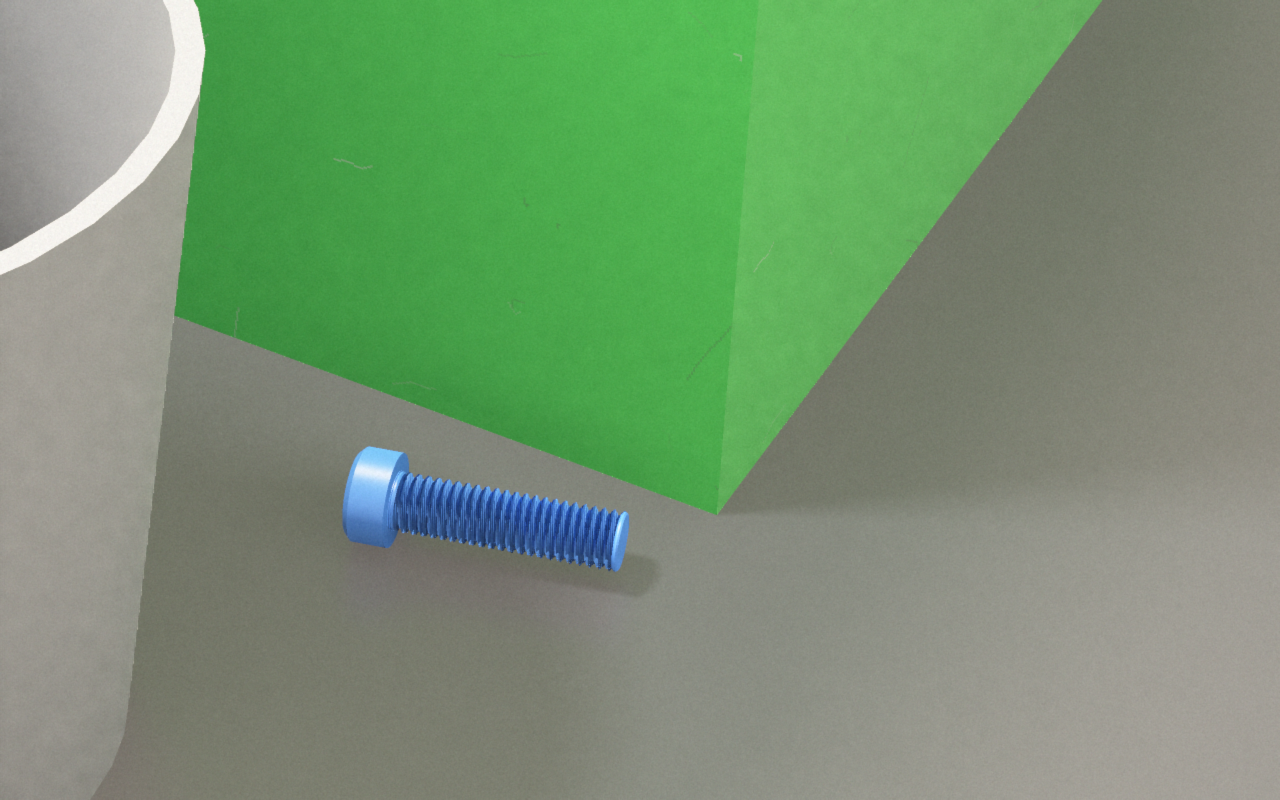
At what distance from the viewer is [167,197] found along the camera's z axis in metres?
0.29

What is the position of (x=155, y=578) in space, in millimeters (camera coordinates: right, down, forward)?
(-61, 23, 375)

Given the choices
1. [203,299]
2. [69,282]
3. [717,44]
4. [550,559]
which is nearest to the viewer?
[69,282]

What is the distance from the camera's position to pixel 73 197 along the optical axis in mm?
339

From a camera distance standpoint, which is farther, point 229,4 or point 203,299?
point 203,299

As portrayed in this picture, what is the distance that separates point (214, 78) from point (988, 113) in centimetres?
12.5

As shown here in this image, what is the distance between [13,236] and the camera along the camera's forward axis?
0.35 m

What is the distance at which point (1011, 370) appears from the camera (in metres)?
0.41

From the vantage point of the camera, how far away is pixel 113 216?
281 mm

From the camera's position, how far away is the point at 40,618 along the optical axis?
1.019 ft

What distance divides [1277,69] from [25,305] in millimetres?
262

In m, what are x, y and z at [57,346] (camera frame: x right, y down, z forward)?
(-0.056, -0.005, 0.284)

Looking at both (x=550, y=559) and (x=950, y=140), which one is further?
(x=950, y=140)

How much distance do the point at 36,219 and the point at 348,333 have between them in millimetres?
66

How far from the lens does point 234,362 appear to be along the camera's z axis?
409 mm

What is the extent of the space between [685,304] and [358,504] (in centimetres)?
4.8

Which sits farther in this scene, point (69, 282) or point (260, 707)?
point (260, 707)

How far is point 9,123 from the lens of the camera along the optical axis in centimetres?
34.0

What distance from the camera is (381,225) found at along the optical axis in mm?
388

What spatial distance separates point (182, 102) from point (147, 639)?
0.10 metres

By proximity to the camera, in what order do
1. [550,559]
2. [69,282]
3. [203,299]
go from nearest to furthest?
[69,282] → [550,559] → [203,299]

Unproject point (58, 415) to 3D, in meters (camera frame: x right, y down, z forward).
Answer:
(-0.057, 0.002, 0.291)

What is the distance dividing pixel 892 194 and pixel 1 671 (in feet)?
0.52
